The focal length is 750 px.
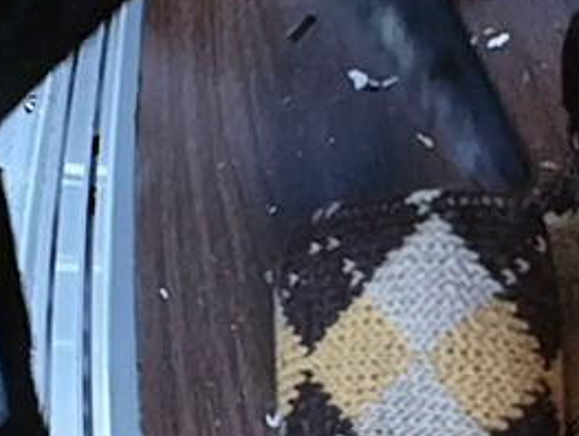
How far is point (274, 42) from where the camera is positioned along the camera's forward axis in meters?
0.199

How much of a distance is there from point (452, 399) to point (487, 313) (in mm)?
11

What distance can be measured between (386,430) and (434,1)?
0.047 meters

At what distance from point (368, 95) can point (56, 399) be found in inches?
5.62

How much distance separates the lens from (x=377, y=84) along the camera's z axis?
0.158 m

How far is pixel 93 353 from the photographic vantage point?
0.711 feet

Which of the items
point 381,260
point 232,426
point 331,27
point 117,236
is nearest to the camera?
point 381,260

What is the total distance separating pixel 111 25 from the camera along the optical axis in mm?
322

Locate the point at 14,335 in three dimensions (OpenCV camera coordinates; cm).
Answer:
(-4.6, 1.9, 11.9)

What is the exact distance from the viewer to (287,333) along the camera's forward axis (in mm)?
99

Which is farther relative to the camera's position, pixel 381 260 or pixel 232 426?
pixel 232 426

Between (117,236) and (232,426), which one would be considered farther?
(117,236)

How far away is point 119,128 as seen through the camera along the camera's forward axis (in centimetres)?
26.3

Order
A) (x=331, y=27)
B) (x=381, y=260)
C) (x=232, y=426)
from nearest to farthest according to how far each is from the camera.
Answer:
(x=381, y=260), (x=232, y=426), (x=331, y=27)

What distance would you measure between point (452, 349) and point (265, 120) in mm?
114

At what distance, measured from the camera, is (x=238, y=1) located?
0.747 ft

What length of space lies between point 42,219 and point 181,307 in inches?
5.20

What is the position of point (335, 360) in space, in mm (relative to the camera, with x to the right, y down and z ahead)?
(6, 17, 90)

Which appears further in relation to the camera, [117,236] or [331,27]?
[117,236]

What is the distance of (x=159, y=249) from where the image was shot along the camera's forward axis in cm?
20.8

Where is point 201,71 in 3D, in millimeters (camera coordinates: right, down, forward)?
(-28, -45, 229)

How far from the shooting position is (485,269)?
0.286 feet

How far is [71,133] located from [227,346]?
17.1 cm
